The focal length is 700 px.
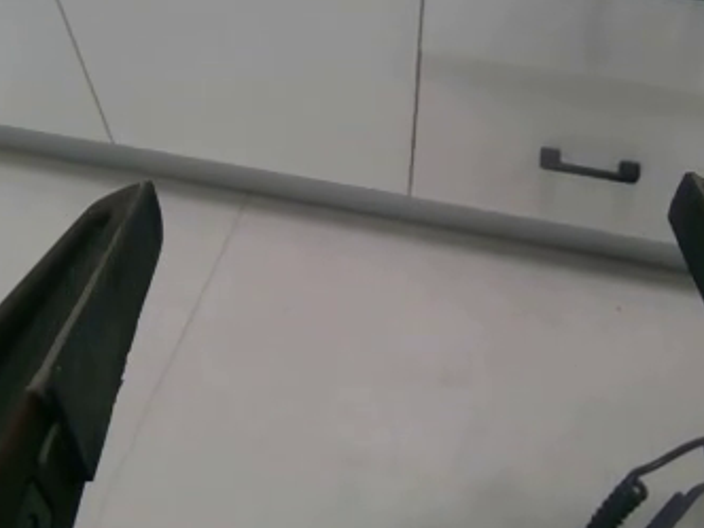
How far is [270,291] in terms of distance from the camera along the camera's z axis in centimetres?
83.6

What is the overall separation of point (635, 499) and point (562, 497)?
7.0 centimetres

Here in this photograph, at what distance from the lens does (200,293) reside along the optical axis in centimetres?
82.9

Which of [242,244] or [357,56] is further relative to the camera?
[242,244]

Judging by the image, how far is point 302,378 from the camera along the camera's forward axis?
2.524 feet

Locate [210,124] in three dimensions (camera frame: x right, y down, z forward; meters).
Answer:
(-0.160, -0.161, 0.791)

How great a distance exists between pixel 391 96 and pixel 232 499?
16.97 inches

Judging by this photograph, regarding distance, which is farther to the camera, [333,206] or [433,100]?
[333,206]

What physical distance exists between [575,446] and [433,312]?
0.709 feet

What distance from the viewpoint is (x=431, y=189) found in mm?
788

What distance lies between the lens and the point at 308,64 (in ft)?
2.266

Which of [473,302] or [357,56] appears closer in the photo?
[357,56]

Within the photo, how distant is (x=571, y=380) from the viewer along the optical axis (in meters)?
0.783

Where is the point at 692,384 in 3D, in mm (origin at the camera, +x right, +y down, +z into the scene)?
(392, 138, 788)

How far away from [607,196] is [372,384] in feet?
1.075

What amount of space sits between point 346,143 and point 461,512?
1.316ft

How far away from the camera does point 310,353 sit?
790 millimetres

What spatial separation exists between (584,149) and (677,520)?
360 mm

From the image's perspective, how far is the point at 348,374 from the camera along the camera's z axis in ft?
2.546

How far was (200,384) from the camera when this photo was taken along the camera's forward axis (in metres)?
0.765

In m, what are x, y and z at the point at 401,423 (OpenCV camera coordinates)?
(0.054, 0.168, 0.744)
